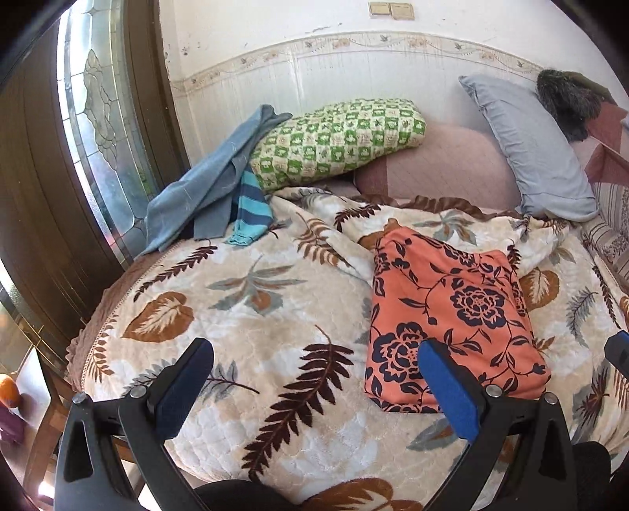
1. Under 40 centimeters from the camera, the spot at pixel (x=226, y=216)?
no
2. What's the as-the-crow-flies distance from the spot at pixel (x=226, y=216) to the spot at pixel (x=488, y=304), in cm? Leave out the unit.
58.0
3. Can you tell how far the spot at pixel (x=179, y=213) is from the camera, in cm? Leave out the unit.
53.1
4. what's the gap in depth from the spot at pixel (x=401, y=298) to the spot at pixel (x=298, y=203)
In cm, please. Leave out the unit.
33.4
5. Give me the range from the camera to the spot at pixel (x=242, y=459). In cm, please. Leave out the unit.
18.9
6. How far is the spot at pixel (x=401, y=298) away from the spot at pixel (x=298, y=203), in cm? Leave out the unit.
41.8
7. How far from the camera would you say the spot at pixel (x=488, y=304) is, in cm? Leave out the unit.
24.7
